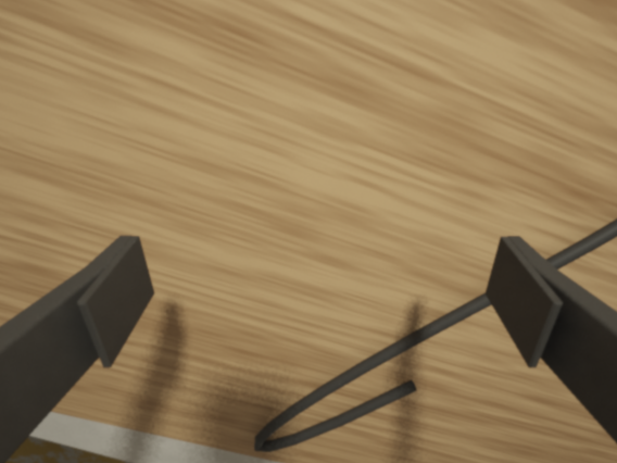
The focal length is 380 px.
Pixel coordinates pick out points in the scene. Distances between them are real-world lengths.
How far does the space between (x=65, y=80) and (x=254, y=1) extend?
79mm

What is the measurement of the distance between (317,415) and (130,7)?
0.767ft

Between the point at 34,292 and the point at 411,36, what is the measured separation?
8.48 inches

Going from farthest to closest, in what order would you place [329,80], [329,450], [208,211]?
1. [329,450]
2. [208,211]
3. [329,80]

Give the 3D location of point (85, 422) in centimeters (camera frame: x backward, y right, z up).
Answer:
(-25.2, -14.4, -12.3)

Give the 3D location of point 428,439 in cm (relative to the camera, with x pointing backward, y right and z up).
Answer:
(-25.1, 8.0, -13.8)

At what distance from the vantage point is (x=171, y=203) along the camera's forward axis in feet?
0.565

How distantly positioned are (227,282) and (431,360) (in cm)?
12.3

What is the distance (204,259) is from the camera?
186 mm

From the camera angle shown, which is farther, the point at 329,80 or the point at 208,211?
the point at 208,211

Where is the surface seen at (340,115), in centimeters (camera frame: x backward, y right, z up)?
(-15.0, 1.3, 4.6)

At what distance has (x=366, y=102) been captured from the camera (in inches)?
5.80

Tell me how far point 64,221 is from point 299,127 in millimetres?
118

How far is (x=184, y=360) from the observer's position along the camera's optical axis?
0.725ft

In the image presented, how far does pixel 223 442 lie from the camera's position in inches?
10.17

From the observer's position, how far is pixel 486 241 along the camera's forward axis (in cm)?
17.6

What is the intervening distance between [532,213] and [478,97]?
6.1cm

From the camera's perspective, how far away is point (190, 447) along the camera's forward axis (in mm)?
262

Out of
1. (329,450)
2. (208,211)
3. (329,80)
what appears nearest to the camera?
(329,80)

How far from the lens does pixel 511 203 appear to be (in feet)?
0.545

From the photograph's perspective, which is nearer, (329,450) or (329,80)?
(329,80)

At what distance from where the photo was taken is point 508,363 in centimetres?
21.5
